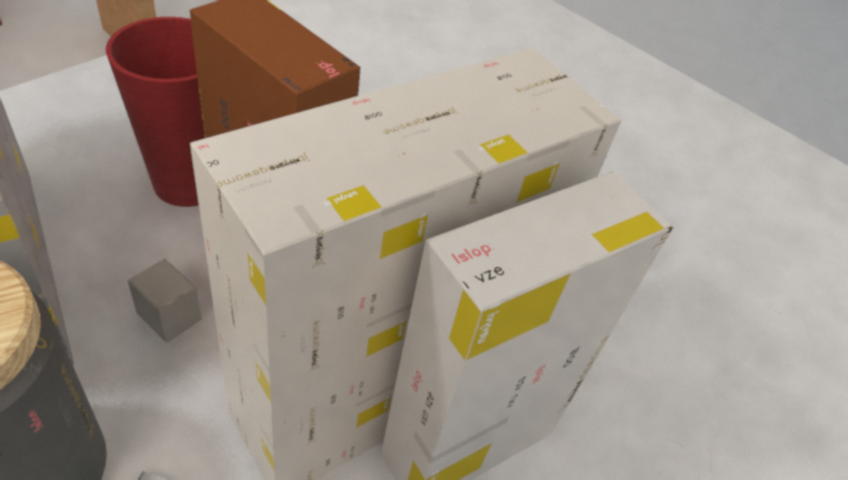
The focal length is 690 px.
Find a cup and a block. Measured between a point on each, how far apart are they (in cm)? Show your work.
Cup: at (161, 101), depth ≈ 40.5 cm
Block: at (165, 300), depth ≈ 38.8 cm
Difference in the image plane ≈ 11.6 cm
Depth difference = 40.5 - 38.8 = 1.7 cm
Total distance = √(difference in the image plane² + depth difference²) = √(11.6² + 1.7²) = 11.7 cm
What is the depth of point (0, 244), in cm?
30.9
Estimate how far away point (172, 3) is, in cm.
188.8
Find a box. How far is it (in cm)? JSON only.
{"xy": [513, 325], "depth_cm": 25.4}
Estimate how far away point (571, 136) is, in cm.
27.3
